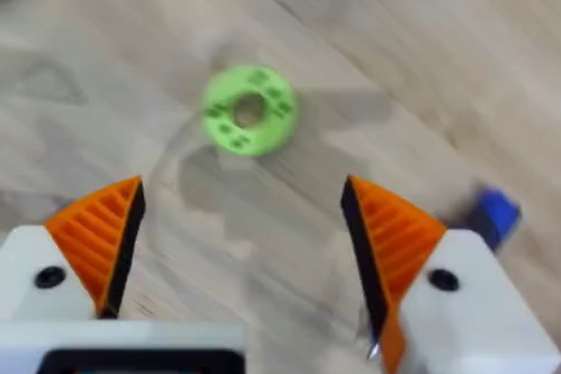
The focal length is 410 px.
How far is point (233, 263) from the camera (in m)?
0.441
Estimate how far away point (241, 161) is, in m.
0.425
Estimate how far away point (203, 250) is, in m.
0.439
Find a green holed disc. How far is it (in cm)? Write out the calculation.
Position in the image: (250, 107)
Opposite edges: (250, 67), (250, 156)
Span in pixels = 156 − 67 = 89 px
Actual span ≈ 8.5 cm
Depth = focal length × actual span ÷ span in pixels = 410 × 8.5 ÷ 89 = 39.2 cm
